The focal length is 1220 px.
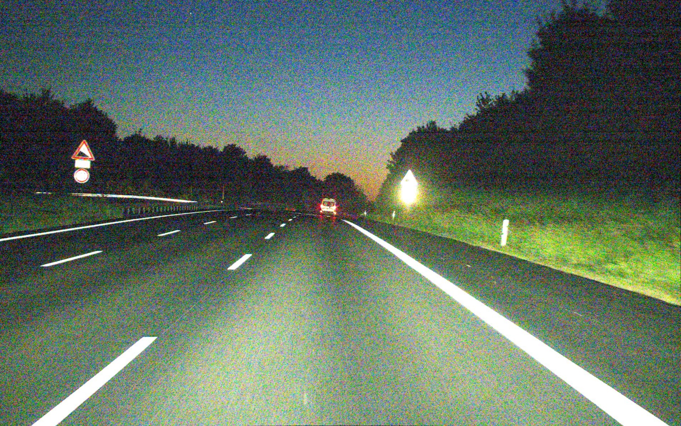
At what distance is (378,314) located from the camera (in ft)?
51.7

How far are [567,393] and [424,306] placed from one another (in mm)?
7349

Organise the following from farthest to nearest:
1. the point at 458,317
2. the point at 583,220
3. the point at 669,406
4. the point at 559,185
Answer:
1. the point at 559,185
2. the point at 583,220
3. the point at 458,317
4. the point at 669,406

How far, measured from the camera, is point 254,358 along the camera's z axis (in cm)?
1114

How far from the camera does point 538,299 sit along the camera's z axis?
1809 centimetres

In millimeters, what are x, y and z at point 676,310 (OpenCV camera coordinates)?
(4602, 1370, 16538)

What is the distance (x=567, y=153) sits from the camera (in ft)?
159

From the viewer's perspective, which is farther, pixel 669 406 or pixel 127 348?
pixel 127 348

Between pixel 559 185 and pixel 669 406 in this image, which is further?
pixel 559 185

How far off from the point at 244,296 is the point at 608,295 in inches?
223

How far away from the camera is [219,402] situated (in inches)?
352

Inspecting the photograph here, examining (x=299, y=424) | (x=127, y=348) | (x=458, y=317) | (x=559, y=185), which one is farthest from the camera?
(x=559, y=185)

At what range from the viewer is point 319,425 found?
7.99m

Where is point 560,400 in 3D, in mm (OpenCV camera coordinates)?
(1660, 1420, 9064)

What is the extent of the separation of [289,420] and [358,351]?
11.9ft

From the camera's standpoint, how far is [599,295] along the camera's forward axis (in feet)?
61.7

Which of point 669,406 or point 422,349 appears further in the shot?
point 422,349

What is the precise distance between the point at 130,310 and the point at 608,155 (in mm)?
24567

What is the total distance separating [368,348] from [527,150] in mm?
46092

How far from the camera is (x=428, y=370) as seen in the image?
10570mm

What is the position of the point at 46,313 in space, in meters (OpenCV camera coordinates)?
(-3.62, 1.29, 15.10)

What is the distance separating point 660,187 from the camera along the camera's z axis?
32806 mm

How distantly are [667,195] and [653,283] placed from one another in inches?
474
